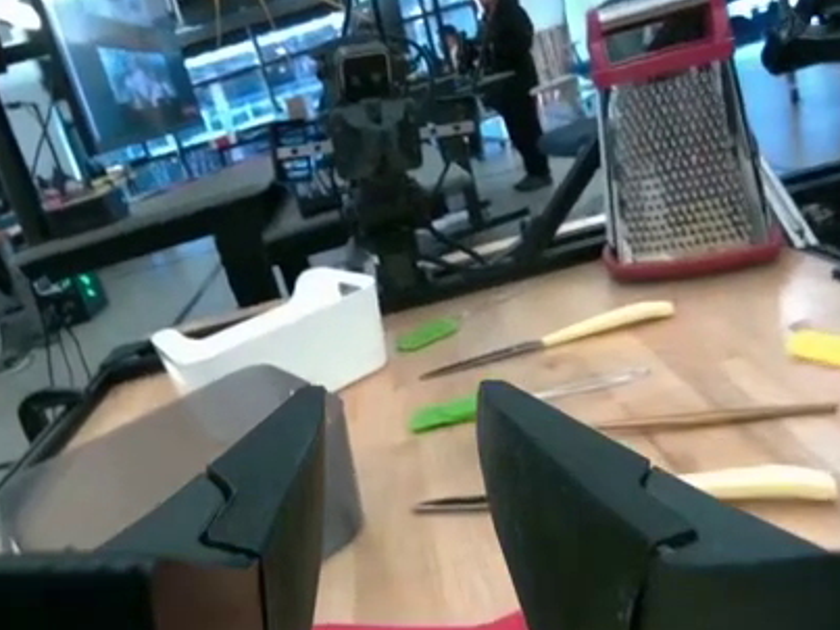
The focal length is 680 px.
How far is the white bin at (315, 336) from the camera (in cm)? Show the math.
True size ≈ 18.6 cm
Edges: (178, 389), (377, 307)
Apparent size = √((377 − 178)² + (389 − 307)²) = 215 px
Depth = focal length × true size / apparent size = 680 × 18.6 / 215 = 58.8 cm
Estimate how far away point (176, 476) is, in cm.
47.1
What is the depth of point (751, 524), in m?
0.062
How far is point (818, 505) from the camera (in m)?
0.321
